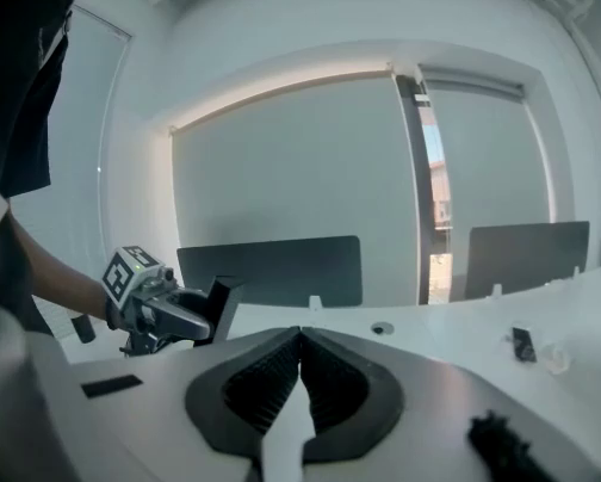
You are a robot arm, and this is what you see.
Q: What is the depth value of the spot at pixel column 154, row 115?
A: Around 736 millimeters.
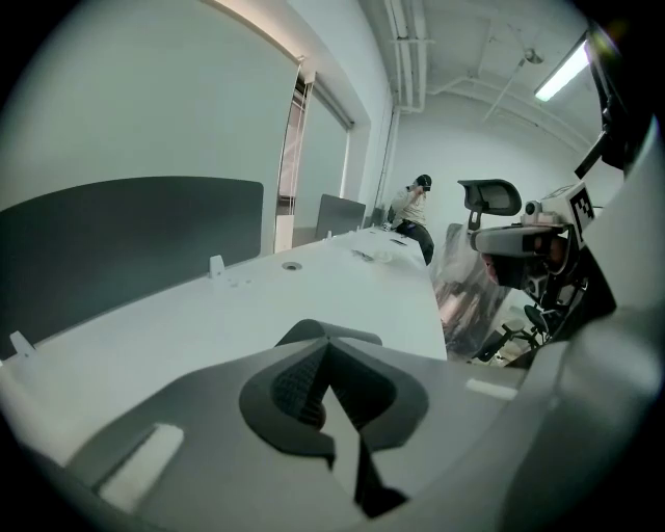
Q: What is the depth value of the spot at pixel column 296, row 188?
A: Around 837 millimeters.
